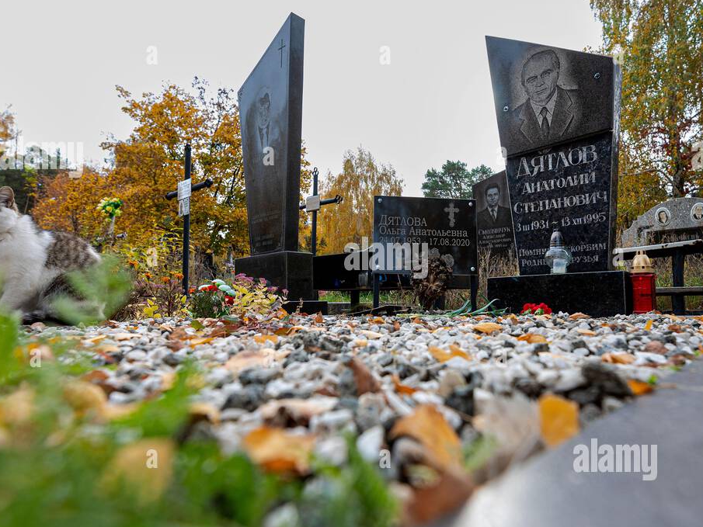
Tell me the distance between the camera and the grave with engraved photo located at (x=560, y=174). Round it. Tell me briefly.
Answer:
Depth: 2.2 m.
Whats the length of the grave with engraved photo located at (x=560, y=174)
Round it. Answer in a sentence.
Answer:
I'd guess 1.0 m.
